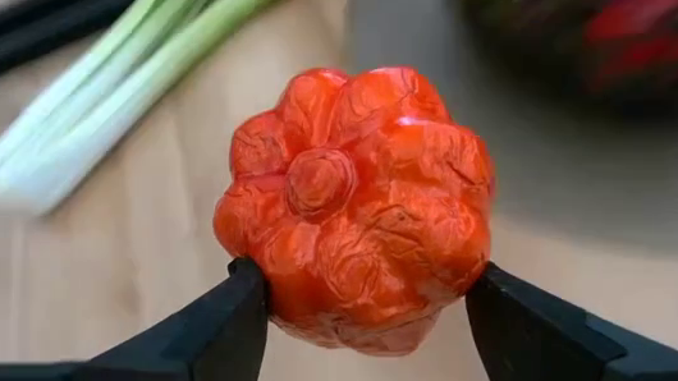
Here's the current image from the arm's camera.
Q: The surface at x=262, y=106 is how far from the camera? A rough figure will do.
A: Around 0.31m.
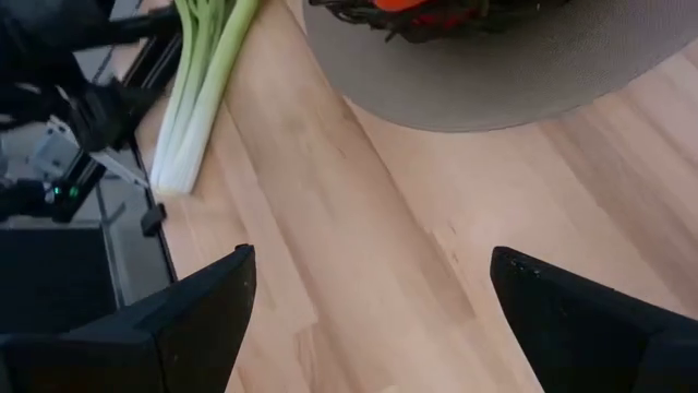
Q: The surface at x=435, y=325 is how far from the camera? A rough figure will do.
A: Around 0.28m.
